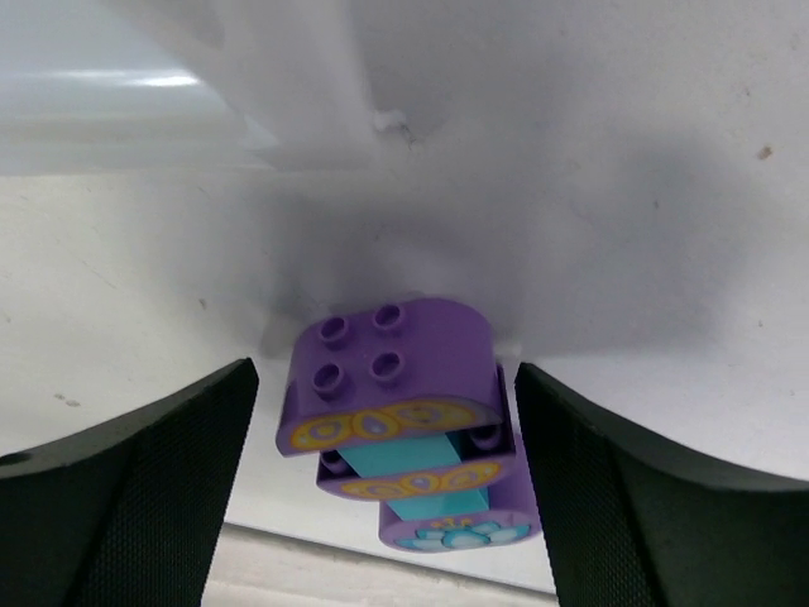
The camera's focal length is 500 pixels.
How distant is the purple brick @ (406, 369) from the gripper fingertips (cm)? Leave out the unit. 3.0
